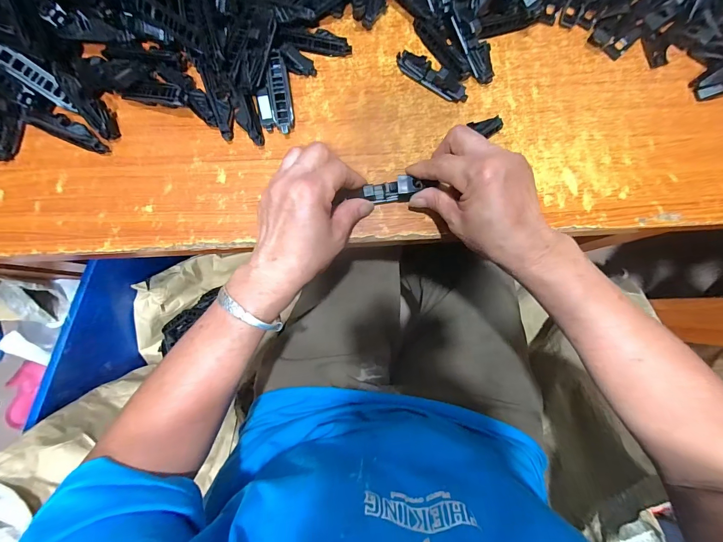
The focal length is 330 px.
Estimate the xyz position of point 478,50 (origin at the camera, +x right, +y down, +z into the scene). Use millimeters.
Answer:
(116, -219, 331)

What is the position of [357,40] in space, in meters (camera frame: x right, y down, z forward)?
(-0.005, -0.246, 0.356)

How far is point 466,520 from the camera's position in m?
0.232

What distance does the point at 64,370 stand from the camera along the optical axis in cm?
62.9

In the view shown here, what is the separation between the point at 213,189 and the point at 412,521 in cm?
33.7

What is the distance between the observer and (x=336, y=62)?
35.2cm

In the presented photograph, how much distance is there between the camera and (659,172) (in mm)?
340

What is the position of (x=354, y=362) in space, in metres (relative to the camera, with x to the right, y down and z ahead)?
(-0.008, 0.113, 0.412)

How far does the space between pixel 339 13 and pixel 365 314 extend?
1.117 ft

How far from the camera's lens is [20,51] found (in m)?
0.308

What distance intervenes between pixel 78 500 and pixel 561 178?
0.476 meters

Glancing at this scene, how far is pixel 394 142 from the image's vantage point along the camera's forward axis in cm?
34.2

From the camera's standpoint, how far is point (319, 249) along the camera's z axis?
27.5 centimetres

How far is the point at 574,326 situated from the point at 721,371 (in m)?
0.632

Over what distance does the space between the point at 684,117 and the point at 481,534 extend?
0.436 metres

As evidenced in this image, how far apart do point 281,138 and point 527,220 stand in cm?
24.6

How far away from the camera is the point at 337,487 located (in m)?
0.250

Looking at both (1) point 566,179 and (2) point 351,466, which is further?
(1) point 566,179

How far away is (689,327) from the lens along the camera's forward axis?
665 mm

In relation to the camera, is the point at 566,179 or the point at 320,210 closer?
the point at 320,210

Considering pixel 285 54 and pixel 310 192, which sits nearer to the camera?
pixel 310 192
